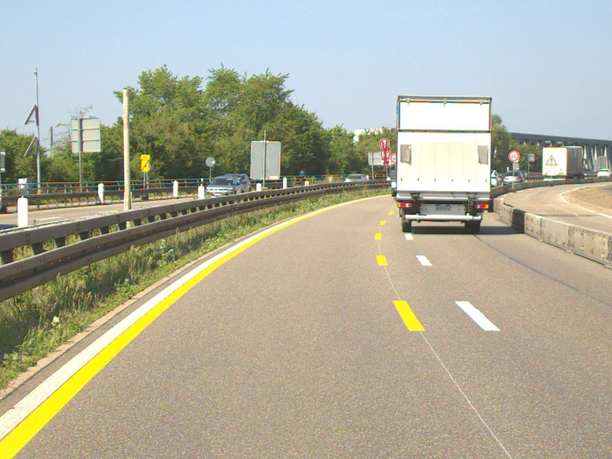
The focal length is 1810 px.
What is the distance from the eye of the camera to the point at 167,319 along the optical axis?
63.9 feet

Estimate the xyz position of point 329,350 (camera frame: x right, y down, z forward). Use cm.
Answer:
(21, 105, 1591)

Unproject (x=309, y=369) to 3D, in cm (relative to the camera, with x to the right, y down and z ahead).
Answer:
(3, 111, 1442)

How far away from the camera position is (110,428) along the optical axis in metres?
11.1

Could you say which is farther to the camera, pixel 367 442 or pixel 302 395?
pixel 302 395

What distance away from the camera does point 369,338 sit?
56.6 feet

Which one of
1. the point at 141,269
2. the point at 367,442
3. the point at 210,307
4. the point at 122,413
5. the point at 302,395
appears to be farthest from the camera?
the point at 141,269

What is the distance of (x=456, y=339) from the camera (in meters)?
17.2

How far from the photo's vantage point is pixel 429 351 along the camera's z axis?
1592 cm

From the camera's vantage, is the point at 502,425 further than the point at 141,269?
No

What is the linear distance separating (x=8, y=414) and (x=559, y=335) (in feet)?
24.6

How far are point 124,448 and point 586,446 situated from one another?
2625 millimetres

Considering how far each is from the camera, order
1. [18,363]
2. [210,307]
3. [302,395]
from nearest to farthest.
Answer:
[302,395] < [18,363] < [210,307]

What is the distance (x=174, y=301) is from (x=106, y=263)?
0.96 metres

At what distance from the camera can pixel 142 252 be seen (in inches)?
1006

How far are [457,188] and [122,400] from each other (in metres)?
31.6

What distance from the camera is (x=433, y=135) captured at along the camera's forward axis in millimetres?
43620

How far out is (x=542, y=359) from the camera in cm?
1523

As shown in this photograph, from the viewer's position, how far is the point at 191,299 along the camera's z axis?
73.5 ft

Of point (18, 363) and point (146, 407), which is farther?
point (18, 363)

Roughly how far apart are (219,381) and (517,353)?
126 inches

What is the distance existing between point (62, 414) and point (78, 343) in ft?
13.6

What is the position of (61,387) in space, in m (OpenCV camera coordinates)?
(-1.77, 1.14, 13.12)
